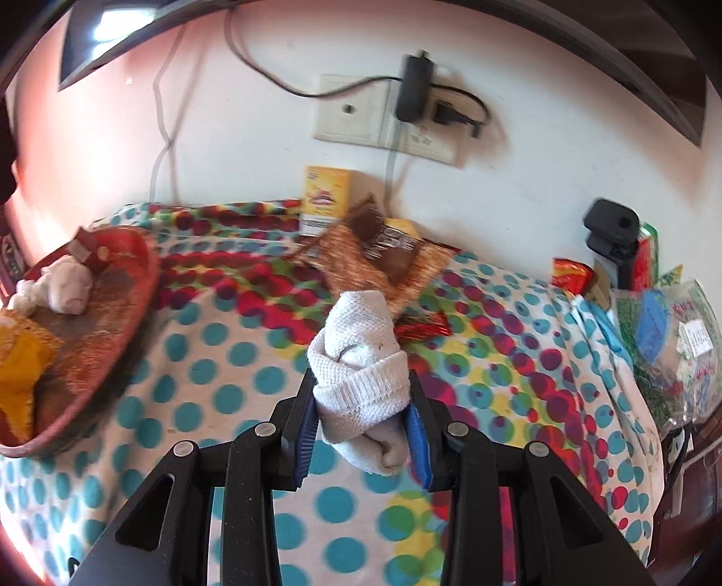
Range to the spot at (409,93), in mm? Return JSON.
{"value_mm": 194}
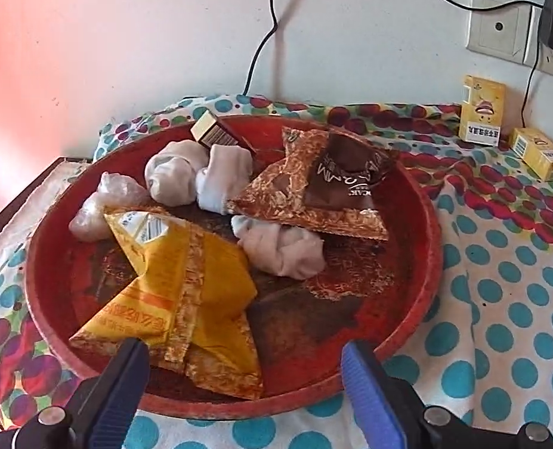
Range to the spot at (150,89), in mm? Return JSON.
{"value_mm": 562}
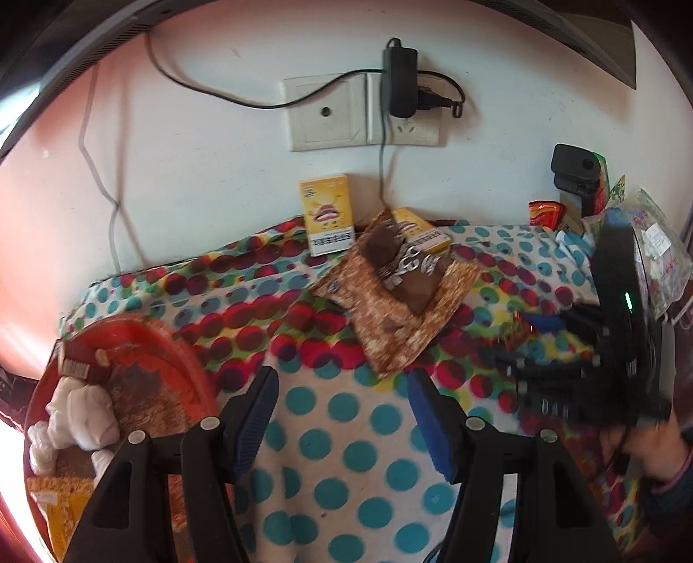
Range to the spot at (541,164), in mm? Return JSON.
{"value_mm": 274}
